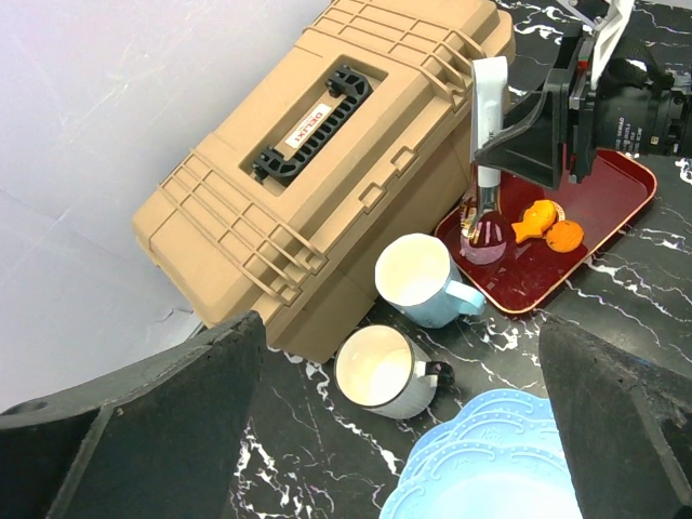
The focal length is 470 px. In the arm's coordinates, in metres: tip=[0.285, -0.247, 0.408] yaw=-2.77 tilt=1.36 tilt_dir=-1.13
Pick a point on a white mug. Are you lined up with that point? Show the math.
White mug: at (388, 377)
Going straight down, the gripper lands at: (525, 446)
Error right in the image ~ -0.120 m
Error up in the image ~ 0.059 m
Image right, in the arm's axes = (cos(yaw), sin(yaw)) = (cos(-2.77), sin(-2.77)) = (-0.932, -0.363)
Image up, in the arm's axes = (-sin(yaw), cos(yaw)) = (0.363, -0.932)
Move = error right * image right + error up * image up = -0.120 * (-0.932, -0.363) + 0.059 * (0.363, -0.932) = (0.133, -0.011) m
Goal = tip + move = (0.285, -0.247) + (0.133, -0.011) = (0.418, -0.258) m
Length of the move = sqrt(0.133**2 + (-0.011)**2) = 0.133 m
Lined up (within 0.02 m)? 0.133 >= 0.02, so no
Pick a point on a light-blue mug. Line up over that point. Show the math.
Light-blue mug: at (417, 276)
Going straight down, the gripper lands at: (525, 446)
Error right in the image ~ -0.081 m
Error up in the image ~ 0.157 m
Image right, in the arm's axes = (cos(yaw), sin(yaw)) = (cos(-2.77), sin(-2.77)) = (-0.932, -0.363)
Image up, in the arm's axes = (-sin(yaw), cos(yaw)) = (0.363, -0.932)
Move = error right * image right + error up * image up = -0.081 * (-0.932, -0.363) + 0.157 * (0.363, -0.932) = (0.132, -0.117) m
Goal = tip + move = (0.285, -0.247) + (0.132, -0.117) = (0.417, -0.364) m
Length of the move = sqrt(0.132**2 + (-0.117)**2) = 0.176 m
Lined up before moving (within 0.02 m)? 0.176 >= 0.02, so no
